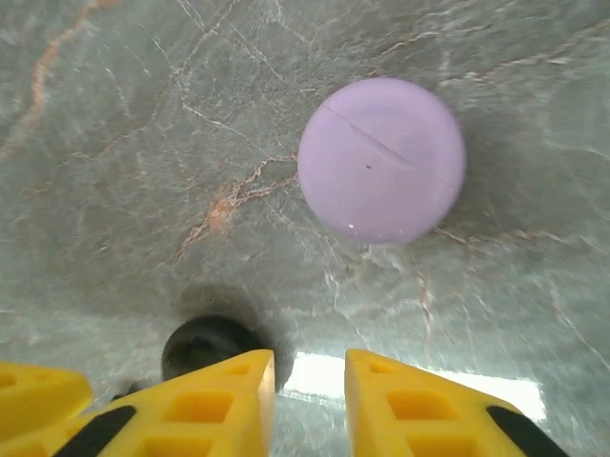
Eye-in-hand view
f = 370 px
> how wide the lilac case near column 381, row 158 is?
0.048m
